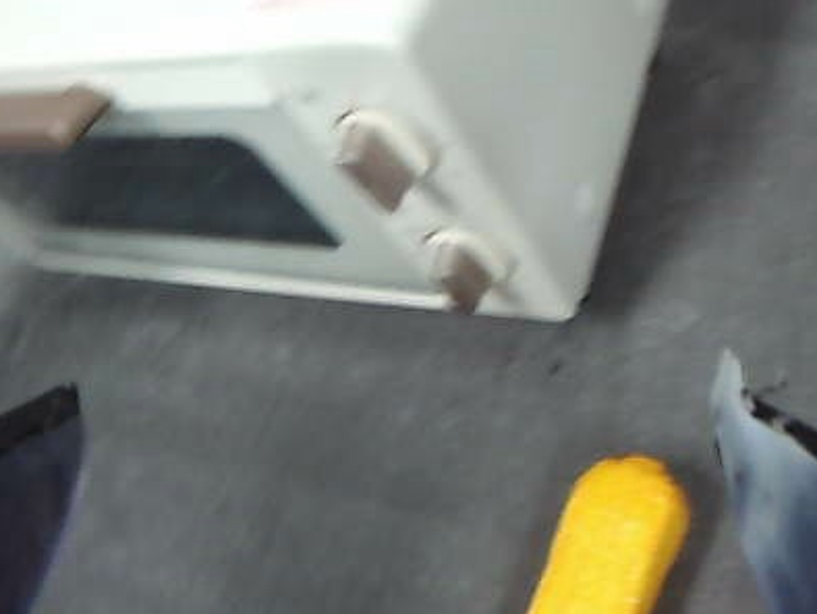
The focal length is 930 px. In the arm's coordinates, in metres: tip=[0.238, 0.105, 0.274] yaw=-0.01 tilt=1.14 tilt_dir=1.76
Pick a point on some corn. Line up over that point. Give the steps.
Corn: pixel (598, 596)
Where the gripper would land: below the image
Error right in the image ≈ -0.022 m
Error up in the image ≈ 0.063 m
Image right, in the arm's axes = (cos(yaw), sin(yaw)) = (cos(-0.01), sin(-0.01)) = (1.000, -0.010)
Image up, in the arm's axes = (-sin(yaw), cos(yaw)) = (0.010, 1.000)
Move = error right * image right + error up * image up = -0.022 * (1.000, -0.010) + 0.063 * (0.010, 1.000) = (-0.021, 0.063) m
New position = tip + move = (0.238, 0.105) + (-0.021, 0.063) = (0.217, 0.168) m
Distance to move = sqrt((-0.021)^2 + 0.063^2) = 0.066 m
Lined up before the move (within 0.02 m)? 0.066 >= 0.02, so no
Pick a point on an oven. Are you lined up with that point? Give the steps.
Oven: pixel (268, 25)
Where the gripper would land: below the image
Error right in the image ≈ -0.073 m
Error up in the image ≈ 0.194 m
Image right, in the arm's axes = (cos(yaw), sin(yaw)) = (cos(-0.01), sin(-0.01)) = (1.000, -0.010)
Image up, in the arm's axes = (-sin(yaw), cos(yaw)) = (0.010, 1.000)
Move = error right * image right + error up * image up = -0.073 * (1.000, -0.010) + 0.194 * (0.010, 1.000) = (-0.071, 0.195) m
New position = tip + move = (0.238, 0.105) + (-0.071, 0.195) = (0.167, 0.300) m
Distance to move = sqrt((-0.071)^2 + 0.195^2) = 0.208 m
Lined up (within 0.02 m)? 0.208 >= 0.02, so no
